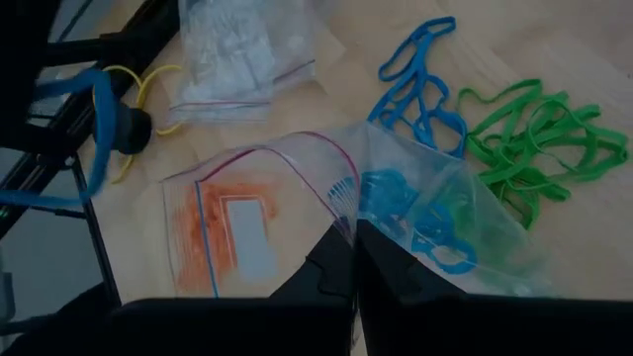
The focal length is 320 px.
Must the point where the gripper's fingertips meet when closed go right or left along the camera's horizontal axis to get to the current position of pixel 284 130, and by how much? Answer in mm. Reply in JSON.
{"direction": "left", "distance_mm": 47}

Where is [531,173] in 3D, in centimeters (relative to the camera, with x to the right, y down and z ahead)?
(15.5, -0.4, 23.1)

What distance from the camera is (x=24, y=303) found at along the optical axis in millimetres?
525

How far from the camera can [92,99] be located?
49.6cm

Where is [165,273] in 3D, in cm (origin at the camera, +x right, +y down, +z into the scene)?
(-18.6, 11.6, 39.2)

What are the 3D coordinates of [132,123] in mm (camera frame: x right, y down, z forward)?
(-243, -72, 418)

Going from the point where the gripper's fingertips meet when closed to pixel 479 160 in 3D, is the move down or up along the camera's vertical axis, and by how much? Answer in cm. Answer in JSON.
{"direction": "up", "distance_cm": 3.3}

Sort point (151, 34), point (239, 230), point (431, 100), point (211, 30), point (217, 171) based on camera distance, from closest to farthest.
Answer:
1. point (431, 100)
2. point (239, 230)
3. point (217, 171)
4. point (211, 30)
5. point (151, 34)

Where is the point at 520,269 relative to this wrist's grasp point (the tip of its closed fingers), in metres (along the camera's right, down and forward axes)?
(0.136, 0.047, 0.121)

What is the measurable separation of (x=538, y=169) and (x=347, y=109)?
169 mm

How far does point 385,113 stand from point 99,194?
43.9 centimetres

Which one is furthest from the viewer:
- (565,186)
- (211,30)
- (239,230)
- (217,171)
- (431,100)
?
(211,30)

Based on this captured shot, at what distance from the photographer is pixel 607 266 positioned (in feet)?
0.703

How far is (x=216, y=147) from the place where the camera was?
0.388 m

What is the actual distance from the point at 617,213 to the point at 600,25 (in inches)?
5.50

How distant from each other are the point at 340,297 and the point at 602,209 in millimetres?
251

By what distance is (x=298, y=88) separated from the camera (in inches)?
13.74

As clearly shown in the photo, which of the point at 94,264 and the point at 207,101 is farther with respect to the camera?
the point at 94,264

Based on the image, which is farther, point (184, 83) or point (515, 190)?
point (184, 83)

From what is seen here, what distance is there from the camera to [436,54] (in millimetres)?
288

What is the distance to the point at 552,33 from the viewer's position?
25.1 centimetres

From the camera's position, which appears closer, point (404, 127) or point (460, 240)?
point (460, 240)

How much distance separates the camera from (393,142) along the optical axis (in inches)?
11.27

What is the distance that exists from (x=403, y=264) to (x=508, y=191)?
21.1 cm

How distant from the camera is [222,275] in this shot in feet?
1.156

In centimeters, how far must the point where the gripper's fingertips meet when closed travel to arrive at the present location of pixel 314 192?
20.9

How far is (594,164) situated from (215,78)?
384 millimetres
